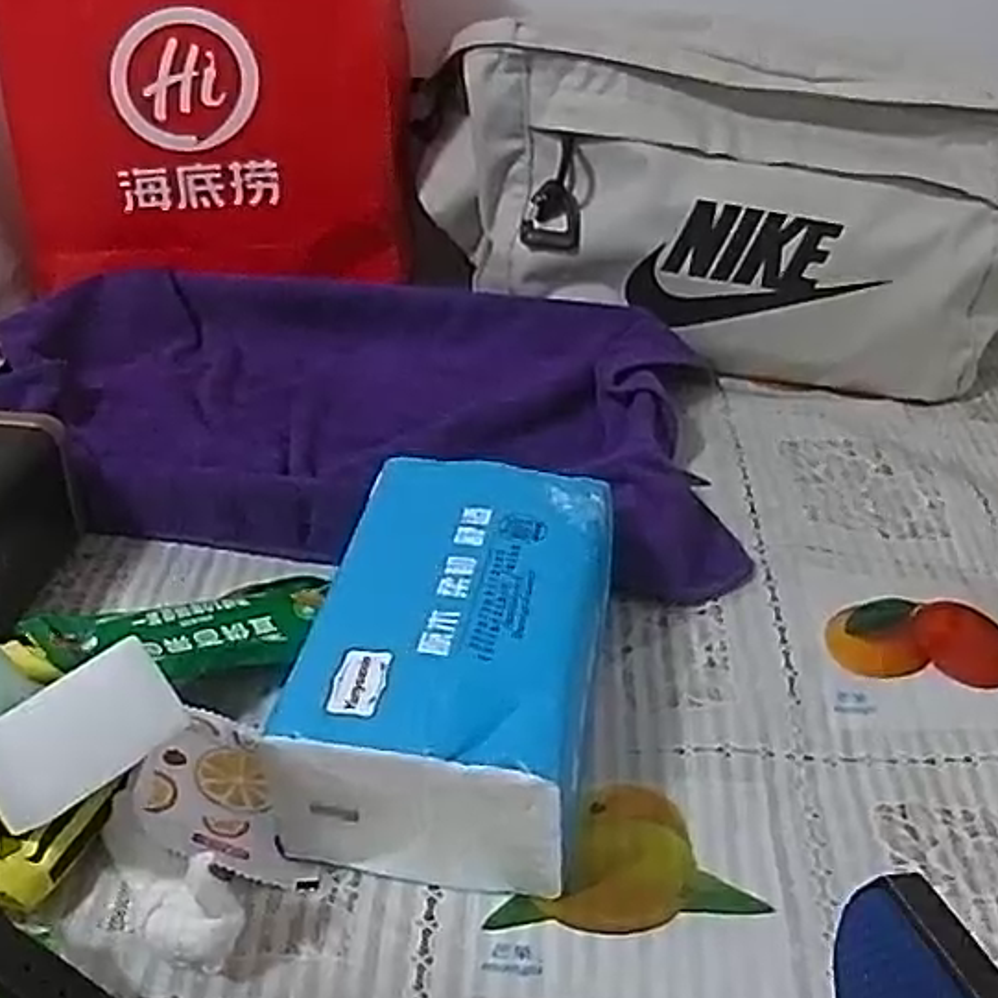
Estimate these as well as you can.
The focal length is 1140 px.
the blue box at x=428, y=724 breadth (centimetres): 9
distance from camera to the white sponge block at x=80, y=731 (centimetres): 29
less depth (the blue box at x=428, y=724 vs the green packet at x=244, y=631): blue box
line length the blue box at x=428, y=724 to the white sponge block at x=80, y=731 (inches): 4
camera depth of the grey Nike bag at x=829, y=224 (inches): 21
